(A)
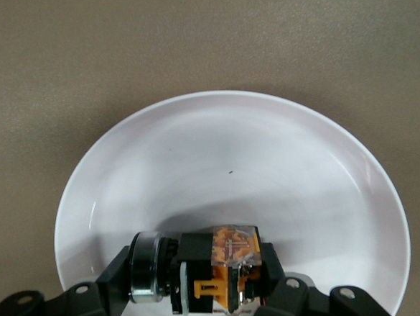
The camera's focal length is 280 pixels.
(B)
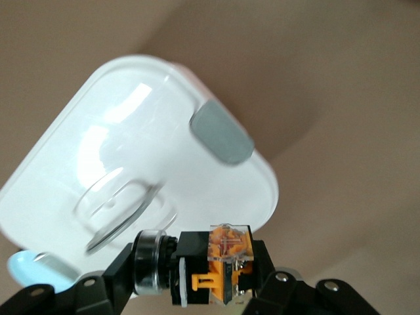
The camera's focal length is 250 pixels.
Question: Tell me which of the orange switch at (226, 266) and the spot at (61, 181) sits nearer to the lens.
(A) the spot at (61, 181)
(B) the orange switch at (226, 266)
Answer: B

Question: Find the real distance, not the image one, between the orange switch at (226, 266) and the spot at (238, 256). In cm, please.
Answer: 0.8 centimeters.

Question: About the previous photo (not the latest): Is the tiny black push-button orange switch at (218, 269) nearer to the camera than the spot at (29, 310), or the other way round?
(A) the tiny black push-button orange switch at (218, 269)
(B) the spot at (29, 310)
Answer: B

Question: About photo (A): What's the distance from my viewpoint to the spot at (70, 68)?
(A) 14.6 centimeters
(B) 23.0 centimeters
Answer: A

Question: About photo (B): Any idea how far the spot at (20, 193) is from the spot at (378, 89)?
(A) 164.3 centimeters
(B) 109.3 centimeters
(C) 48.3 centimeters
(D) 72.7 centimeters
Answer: C

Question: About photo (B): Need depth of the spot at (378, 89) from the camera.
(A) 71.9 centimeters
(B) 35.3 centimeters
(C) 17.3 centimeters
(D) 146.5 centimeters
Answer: B

